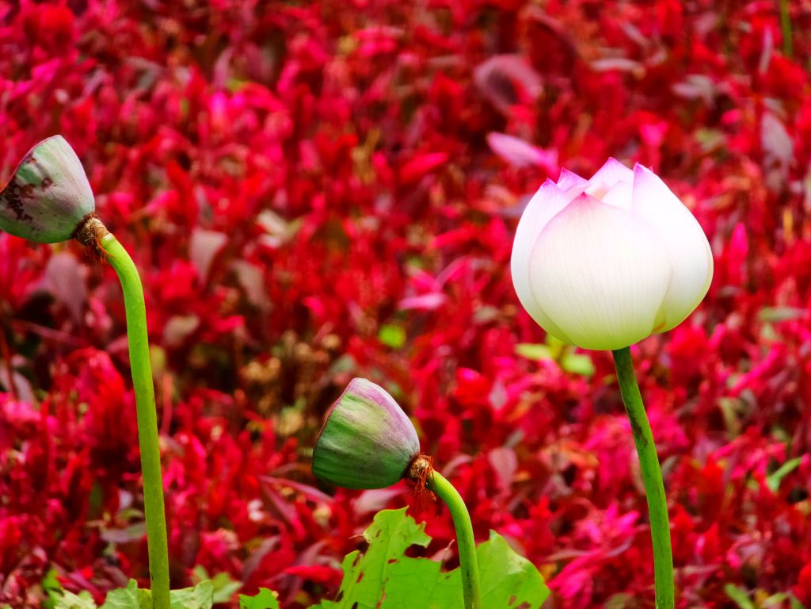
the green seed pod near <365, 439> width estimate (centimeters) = 5.2
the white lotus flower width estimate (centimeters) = 10.0
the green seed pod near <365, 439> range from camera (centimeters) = 81.5
